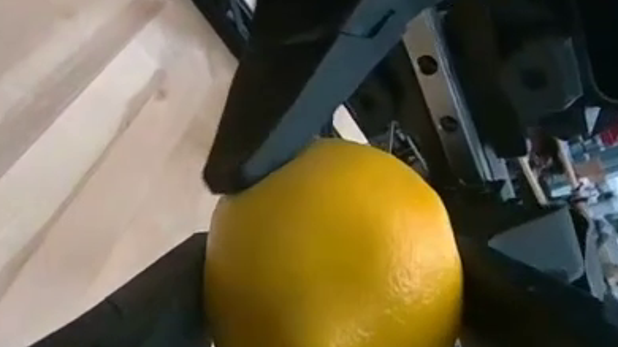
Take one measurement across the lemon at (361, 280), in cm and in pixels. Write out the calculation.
True size: about 4.4 cm
Endpoints: (205, 280), (461, 280)
Apparent size = 461 - 205 = 256 px
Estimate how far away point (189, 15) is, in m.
0.57
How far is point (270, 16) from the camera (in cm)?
12.2
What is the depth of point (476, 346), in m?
0.09
